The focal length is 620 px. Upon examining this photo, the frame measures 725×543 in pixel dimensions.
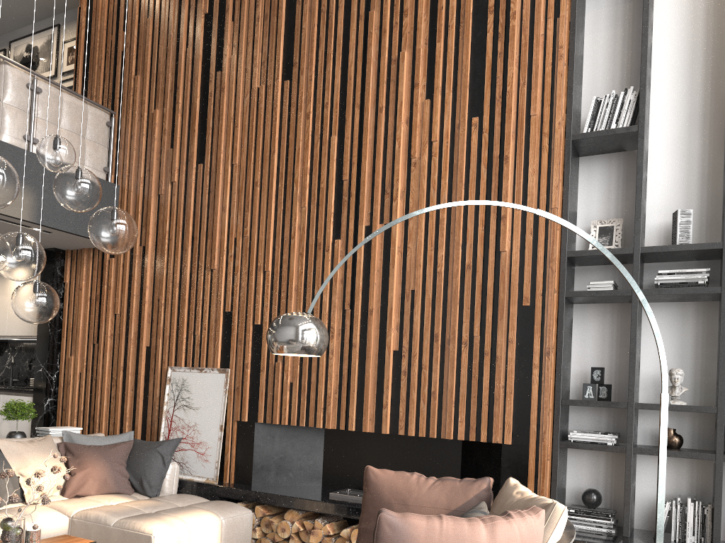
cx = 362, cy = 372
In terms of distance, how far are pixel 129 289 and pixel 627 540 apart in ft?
16.1

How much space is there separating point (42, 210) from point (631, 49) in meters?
4.95

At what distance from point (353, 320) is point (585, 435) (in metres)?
1.91

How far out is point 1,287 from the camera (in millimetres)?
7188

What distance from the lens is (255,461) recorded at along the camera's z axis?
17.4 ft

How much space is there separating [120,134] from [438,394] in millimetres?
4278

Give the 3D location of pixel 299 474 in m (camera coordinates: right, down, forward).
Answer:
(-0.55, 0.89, 5.42)

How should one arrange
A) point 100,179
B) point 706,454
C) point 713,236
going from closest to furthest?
point 706,454
point 713,236
point 100,179

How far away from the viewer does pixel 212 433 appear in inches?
212

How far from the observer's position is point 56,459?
15.9 feet

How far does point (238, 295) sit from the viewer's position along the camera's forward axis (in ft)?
17.8

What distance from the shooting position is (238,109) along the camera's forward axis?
5.50 m

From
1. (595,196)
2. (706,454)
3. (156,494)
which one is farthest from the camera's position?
(156,494)

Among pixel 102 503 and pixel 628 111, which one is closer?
pixel 628 111

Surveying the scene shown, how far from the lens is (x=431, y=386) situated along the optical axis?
14.9ft

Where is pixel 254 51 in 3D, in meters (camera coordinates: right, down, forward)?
(-0.95, -2.82, 5.45)

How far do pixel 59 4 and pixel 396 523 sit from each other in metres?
8.04

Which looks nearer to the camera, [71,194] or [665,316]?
[71,194]

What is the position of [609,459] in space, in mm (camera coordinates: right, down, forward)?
(1752, 623, 4400)

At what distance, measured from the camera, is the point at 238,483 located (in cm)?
537

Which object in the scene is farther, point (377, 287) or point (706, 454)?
point (377, 287)

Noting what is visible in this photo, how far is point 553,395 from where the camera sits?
168 inches

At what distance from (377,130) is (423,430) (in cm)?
238
